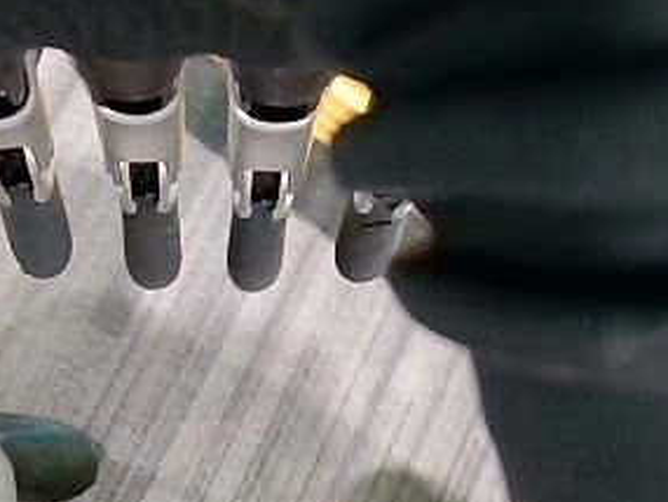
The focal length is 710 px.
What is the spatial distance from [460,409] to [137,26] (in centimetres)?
60.3

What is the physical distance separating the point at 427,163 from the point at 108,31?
1.87 inches

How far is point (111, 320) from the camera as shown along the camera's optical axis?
523mm

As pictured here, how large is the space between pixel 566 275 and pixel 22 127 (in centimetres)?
11.1

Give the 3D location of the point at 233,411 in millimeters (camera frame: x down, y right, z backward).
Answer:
(127, -79, -548)

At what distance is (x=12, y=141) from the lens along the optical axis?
0.140m

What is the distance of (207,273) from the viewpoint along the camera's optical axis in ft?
1.857

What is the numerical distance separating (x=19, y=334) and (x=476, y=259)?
19.23 inches

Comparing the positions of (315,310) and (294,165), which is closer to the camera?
(294,165)

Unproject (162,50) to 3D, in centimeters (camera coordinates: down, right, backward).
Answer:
(-2.6, -2.3, -9.6)

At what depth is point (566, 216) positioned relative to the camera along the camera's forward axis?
6.3cm

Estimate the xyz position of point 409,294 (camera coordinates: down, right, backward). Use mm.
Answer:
(5, 8, -76)

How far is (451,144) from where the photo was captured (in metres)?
0.066

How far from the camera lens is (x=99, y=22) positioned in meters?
0.090

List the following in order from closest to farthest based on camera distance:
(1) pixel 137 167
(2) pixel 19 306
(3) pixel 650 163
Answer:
(3) pixel 650 163 < (1) pixel 137 167 < (2) pixel 19 306

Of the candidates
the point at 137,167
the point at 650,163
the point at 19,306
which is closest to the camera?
the point at 650,163

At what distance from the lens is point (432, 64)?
66mm

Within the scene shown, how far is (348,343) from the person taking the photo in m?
0.608

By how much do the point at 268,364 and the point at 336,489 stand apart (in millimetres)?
120

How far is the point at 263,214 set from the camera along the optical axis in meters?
0.175

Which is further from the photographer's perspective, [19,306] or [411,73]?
[19,306]

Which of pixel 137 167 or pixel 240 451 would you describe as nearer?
pixel 137 167
